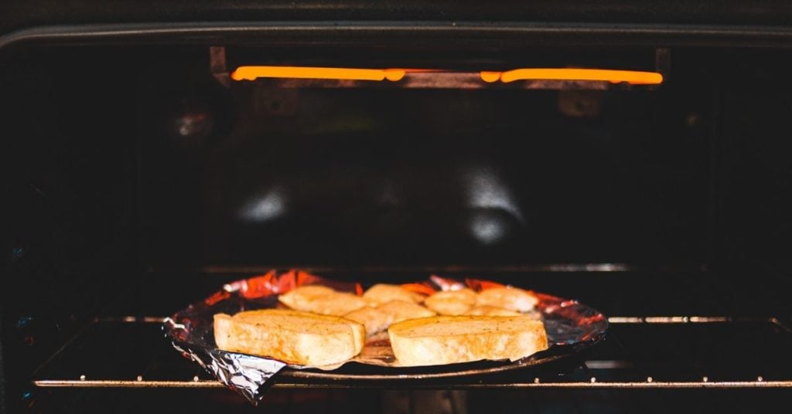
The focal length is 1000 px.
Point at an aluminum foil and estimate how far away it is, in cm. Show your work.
Location: (375, 352)
Opposite edges: (166, 333), (606, 320)
Size in pixels = √((606 - 166)² + (333 - 320)²) = 440 px
Actual size ≈ 30.6 cm
Depth = focal length · actual size / size in pixels = 1000 · 30.6 / 440 = 69.5 cm
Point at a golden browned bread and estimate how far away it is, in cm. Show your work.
Location: (465, 340)
Opposite edges: (391, 343), (547, 335)
Size in pixels = √((547 - 391)² + (343 - 335)²) = 156 px
Actual size ≈ 9.9 cm
Depth = focal length · actual size / size in pixels = 1000 · 9.9 / 156 = 63.5 cm
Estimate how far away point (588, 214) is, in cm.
80.1
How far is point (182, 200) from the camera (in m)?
0.795
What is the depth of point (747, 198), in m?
0.755
